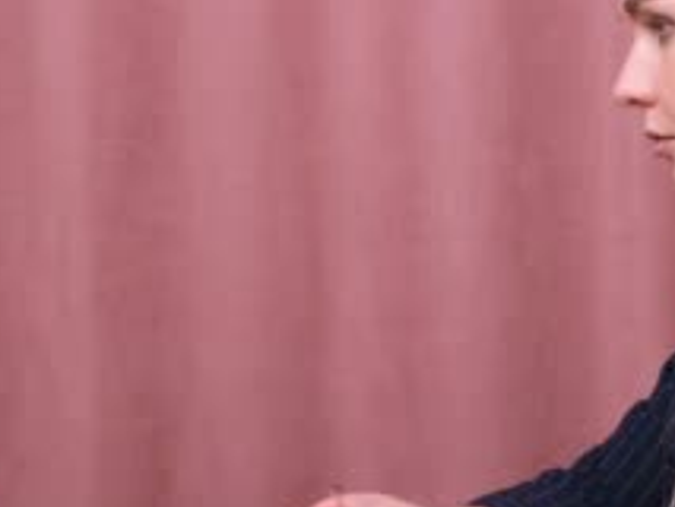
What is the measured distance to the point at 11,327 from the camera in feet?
7.04

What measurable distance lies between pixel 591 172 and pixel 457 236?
14 centimetres

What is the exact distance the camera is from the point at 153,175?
7.03 feet

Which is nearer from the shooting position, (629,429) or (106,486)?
(629,429)

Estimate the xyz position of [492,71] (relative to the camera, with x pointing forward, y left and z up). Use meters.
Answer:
(2.11, -0.15, 0.18)

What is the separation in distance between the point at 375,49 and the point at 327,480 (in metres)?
0.42

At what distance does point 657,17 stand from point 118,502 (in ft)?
2.99

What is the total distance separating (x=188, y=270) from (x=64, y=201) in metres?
0.14

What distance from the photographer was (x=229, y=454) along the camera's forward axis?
214 centimetres

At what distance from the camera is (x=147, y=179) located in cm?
214

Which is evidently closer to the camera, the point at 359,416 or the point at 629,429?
the point at 629,429

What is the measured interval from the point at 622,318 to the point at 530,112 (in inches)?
8.7

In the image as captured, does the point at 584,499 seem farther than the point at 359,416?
No

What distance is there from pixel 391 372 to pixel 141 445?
0.83 ft

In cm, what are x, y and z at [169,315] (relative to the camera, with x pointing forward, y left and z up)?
(215, 16, -6)

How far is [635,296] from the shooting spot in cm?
211

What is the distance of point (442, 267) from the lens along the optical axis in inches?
83.7

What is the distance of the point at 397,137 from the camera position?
212cm

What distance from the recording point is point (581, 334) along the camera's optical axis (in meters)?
2.13

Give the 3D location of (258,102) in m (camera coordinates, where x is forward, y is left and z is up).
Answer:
(2.13, 0.08, 0.15)

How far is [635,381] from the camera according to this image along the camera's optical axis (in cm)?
212
